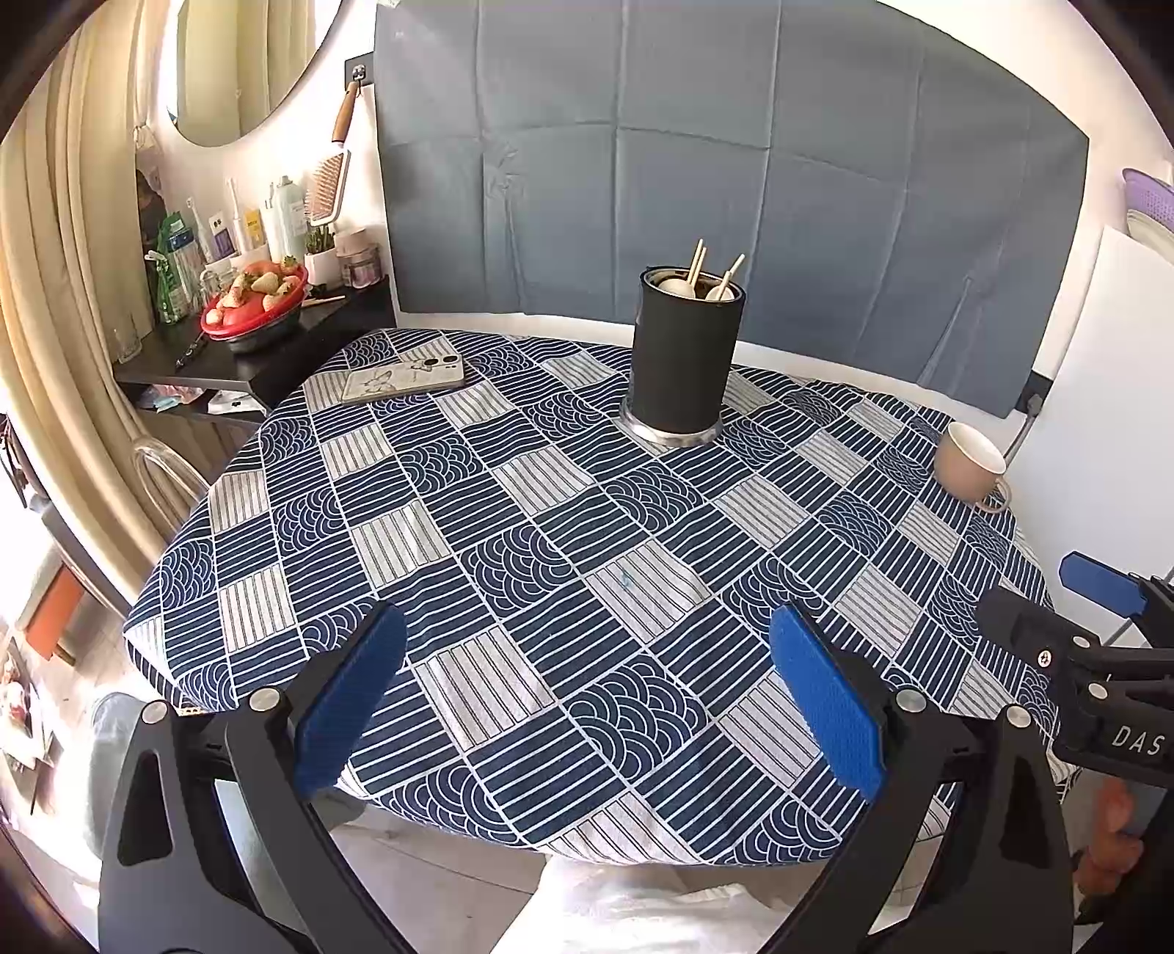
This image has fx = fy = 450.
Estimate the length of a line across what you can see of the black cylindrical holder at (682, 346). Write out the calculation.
Actual size: about 9.8 cm
Opposite edges: (633, 350), (730, 366)
Apparent size = sqrt((730 - 633)^2 + (366 - 350)^2) = 98 px
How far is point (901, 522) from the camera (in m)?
0.40
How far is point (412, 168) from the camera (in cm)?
54.2
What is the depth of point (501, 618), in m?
0.32
